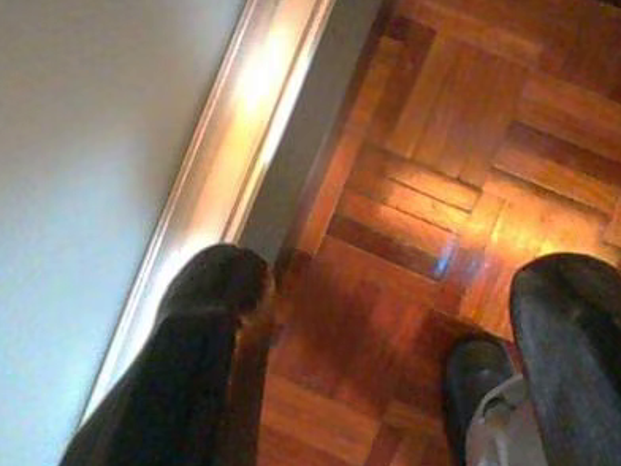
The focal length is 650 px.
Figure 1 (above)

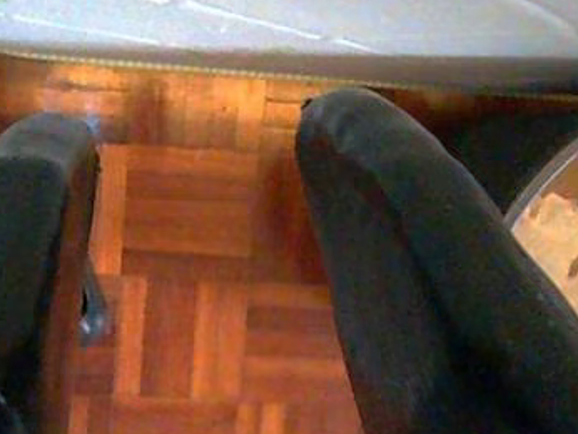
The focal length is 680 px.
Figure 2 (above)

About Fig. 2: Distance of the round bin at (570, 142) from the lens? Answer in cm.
37.1 centimetres
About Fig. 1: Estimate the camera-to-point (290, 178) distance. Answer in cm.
55.6 centimetres
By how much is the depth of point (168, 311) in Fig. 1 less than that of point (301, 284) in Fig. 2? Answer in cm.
63.0 centimetres
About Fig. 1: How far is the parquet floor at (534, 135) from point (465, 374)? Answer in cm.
24.3 centimetres
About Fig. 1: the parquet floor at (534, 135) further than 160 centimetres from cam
no
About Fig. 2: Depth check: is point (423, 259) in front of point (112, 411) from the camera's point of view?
yes
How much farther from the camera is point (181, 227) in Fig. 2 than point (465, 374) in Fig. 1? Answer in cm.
10.0 centimetres
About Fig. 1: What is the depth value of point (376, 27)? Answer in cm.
57.8 centimetres
